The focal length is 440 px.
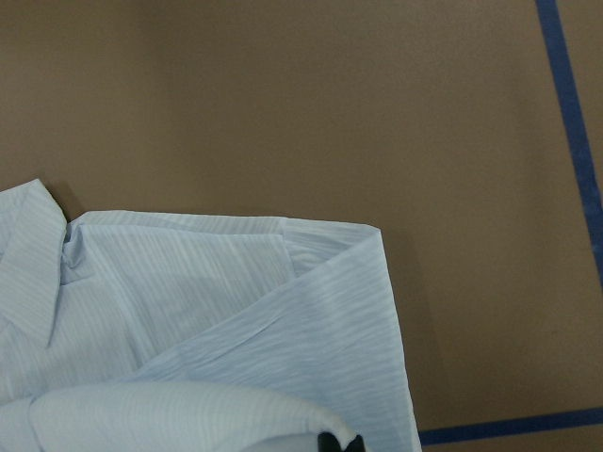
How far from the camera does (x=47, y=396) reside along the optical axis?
282 mm

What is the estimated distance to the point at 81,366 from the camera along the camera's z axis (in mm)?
317

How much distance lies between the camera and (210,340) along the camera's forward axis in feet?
0.962

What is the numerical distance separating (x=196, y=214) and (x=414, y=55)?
16.8 centimetres

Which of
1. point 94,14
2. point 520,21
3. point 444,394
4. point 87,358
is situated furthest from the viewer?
point 87,358

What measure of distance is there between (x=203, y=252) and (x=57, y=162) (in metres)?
0.126

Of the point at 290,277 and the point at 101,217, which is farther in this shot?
the point at 101,217

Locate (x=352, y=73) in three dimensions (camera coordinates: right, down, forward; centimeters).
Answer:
(3.0, -9.0, 26.1)

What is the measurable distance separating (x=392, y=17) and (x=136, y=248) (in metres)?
0.222

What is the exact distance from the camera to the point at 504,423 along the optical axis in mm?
257

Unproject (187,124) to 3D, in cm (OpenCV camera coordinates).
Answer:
(-7.6, -6.6, 28.6)

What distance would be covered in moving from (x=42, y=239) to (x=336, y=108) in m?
0.231

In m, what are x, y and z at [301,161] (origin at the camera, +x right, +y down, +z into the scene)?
(0.000, -0.039, 0.271)

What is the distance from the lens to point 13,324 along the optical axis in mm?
327

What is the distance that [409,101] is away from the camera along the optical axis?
254 millimetres

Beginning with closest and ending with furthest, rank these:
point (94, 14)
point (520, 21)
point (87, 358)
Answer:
point (520, 21) → point (94, 14) → point (87, 358)

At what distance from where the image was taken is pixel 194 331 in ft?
0.969

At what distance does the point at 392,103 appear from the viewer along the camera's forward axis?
25.6cm

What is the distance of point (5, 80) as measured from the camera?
31.3 cm

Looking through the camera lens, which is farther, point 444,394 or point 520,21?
point 444,394

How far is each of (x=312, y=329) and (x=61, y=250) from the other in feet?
0.623

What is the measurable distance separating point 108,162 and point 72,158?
0.096ft

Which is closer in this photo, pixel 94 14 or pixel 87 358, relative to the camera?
pixel 94 14
